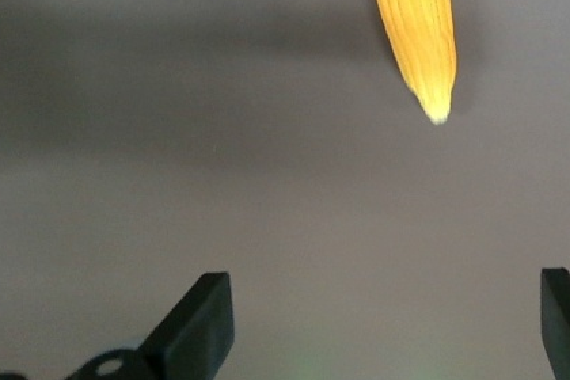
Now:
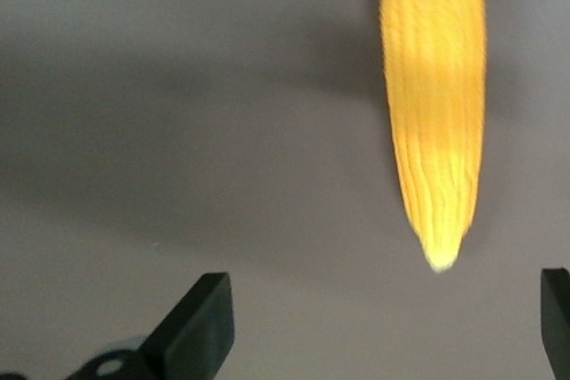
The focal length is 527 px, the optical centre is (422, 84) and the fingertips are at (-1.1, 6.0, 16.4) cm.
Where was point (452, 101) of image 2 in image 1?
out of view
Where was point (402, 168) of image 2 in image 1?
[392, 37]
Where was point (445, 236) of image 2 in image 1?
[436, 90]
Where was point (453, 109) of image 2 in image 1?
out of view
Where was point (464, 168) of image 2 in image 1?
[439, 29]
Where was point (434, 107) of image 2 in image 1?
out of view
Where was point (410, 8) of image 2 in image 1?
out of view
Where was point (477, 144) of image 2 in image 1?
[445, 7]
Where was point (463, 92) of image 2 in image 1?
out of view
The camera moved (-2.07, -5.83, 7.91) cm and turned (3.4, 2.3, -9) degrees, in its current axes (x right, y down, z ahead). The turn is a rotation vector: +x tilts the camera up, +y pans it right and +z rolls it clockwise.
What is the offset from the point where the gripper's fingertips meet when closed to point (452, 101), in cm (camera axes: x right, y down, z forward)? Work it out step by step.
In image 1: out of view, so can't triangulate
Estimated depth ≈ 25.3 cm
Right of the camera = (x - centre x) * depth / focal length = (452 - 422) * 25.3 / 527 = 1.4 cm
Down from the camera = (y - centre y) * depth / focal length = (101 - 84) * 25.3 / 527 = 0.8 cm
Offset = (right, down, depth) - fingertips = (1.4, 0.8, 25.3) - (-1.1, 6.0, 16.4) = (2.5, -5.2, 8.9) cm
Between the fingers? no
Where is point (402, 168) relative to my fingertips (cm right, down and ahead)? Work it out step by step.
In image 1: (392, 37)
Lens distortion: small
Without the rotation = (392, 37) rotated by (-3.4, -2.3, 9) degrees = (376, 62)
Parallax in y = 62 - 168 = -106 px
Pixels from centre = 62 - 84 = -22 px
Depth = (focal length * move down - pixels from centre * move ahead) / parallax = (527 * (-5.83) - (-22) * 7.91) / (-106) = (-3072.41 - (-174.02)) / (-106) = -2898.39 / (-106) = 27.3 cm
Right of the camera = (x - centre x) * depth / focal length = (402 - 422) * 27.3 / 527 = -1.0 cm
Down from the camera = (y - centre y) * depth / focal length = (168 - 84) * 27.3 / 527 = 4.4 cm
Offset = (right, down, depth) - fingertips = (-1.0, 4.4, 27.3) - (-1.1, 6.0, 16.4) = (0.1, -1.6, 10.9) cm
Between the fingers? no
